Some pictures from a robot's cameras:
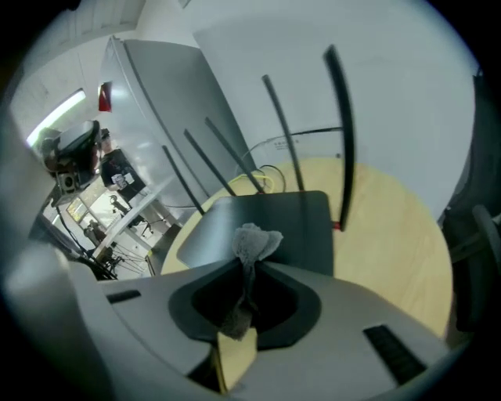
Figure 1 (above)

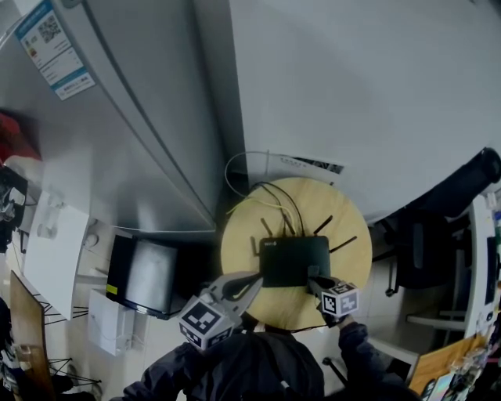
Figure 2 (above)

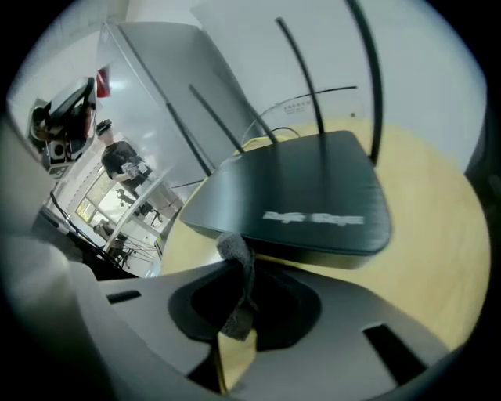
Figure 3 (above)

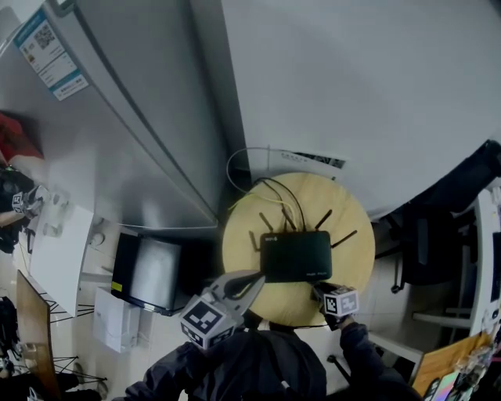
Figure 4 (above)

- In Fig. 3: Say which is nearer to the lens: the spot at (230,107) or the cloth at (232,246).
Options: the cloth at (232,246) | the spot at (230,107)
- the cloth at (232,246)
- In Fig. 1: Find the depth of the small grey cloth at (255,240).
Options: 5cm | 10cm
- 10cm
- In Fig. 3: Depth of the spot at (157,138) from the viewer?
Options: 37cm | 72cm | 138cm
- 37cm
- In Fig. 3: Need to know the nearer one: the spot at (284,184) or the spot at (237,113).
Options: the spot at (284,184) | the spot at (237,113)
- the spot at (284,184)
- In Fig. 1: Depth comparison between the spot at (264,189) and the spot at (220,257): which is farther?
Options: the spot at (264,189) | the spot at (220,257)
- the spot at (264,189)
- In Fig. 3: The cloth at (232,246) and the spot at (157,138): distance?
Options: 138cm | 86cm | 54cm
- 54cm
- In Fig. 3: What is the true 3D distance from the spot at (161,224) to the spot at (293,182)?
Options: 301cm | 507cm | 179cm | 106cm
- 301cm
